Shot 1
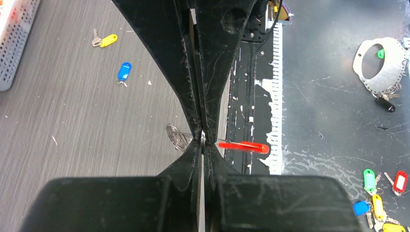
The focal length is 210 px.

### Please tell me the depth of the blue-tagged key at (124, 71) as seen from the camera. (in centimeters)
49.7 cm from the camera.

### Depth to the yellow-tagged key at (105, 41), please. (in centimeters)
Roughly 51.6 cm.

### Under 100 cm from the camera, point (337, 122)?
Yep.

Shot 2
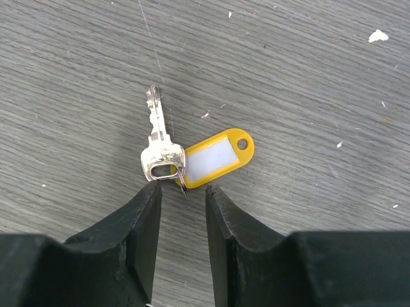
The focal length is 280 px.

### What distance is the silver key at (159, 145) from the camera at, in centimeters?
Close to 15.1 cm.

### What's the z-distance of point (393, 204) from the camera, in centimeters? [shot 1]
I'd say 45.1 cm.

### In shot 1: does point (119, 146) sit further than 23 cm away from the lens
Yep.

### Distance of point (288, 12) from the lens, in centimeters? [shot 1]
Roughly 56.8 cm from the viewpoint.

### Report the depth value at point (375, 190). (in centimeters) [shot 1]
Roughly 45.3 cm.

